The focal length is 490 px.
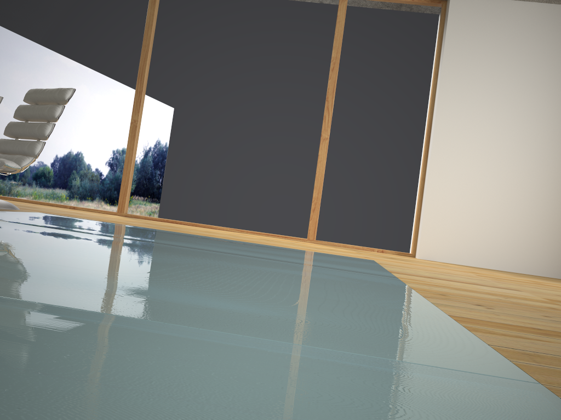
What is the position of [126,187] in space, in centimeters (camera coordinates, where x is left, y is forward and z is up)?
(151, 477, 7)

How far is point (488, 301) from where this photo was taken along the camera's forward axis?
181cm

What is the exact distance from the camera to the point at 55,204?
4.82 m

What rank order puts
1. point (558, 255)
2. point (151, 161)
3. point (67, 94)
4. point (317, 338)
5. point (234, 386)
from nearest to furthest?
point (234, 386) < point (317, 338) < point (67, 94) < point (558, 255) < point (151, 161)

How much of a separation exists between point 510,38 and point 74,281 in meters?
4.48

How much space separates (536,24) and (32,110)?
4.37m

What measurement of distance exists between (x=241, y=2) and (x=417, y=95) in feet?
6.37

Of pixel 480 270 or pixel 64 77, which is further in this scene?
pixel 64 77

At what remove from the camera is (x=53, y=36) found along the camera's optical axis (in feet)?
16.2

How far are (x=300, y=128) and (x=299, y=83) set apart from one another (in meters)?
0.44

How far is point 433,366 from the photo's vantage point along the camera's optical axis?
2.60 feet

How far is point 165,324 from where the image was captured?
83 cm

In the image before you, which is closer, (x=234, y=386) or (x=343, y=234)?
(x=234, y=386)

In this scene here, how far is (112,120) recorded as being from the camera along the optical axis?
484cm

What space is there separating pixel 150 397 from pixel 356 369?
0.32 m

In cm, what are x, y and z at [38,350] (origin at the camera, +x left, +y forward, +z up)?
(30, 61, -20)

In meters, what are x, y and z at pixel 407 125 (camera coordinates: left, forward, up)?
(-1.20, 4.59, 0.66)

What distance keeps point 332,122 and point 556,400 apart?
4.07 metres

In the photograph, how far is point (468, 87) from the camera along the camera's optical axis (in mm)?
4410

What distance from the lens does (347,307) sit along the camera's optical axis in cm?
125

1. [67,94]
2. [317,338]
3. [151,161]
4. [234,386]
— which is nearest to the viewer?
[234,386]

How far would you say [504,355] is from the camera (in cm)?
95

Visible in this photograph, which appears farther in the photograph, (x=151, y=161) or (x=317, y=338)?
(x=151, y=161)
